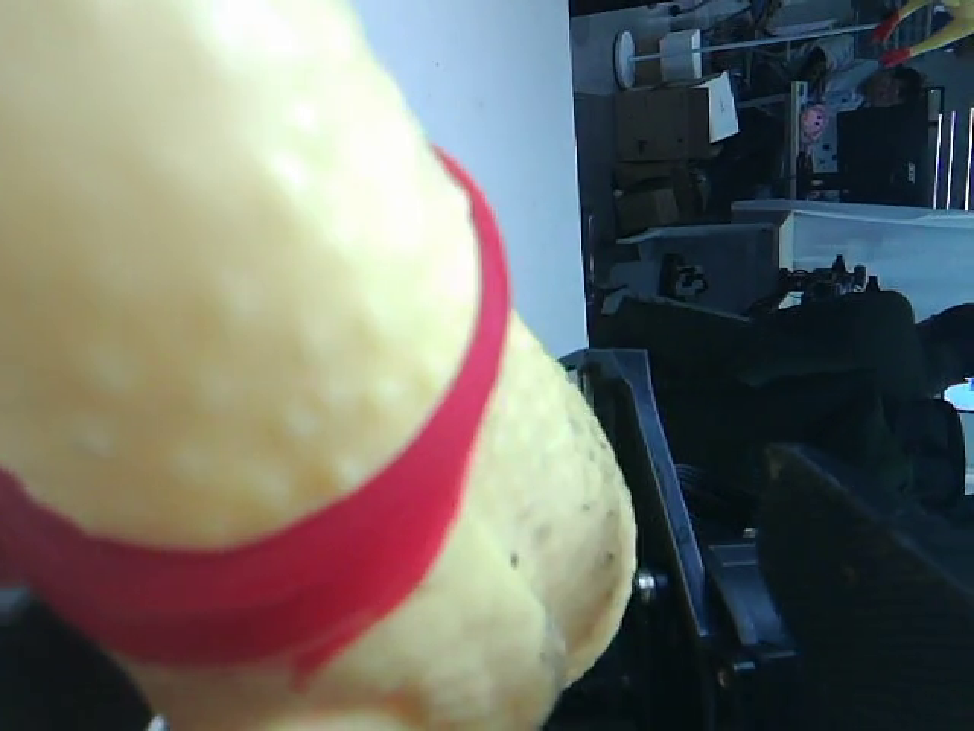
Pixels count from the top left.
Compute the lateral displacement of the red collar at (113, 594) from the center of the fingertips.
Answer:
Left by 3.7 cm.
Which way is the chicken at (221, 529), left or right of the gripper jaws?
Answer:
Left.
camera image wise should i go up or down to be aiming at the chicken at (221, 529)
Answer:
Up.
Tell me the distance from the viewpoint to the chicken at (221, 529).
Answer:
About 6.9 cm.
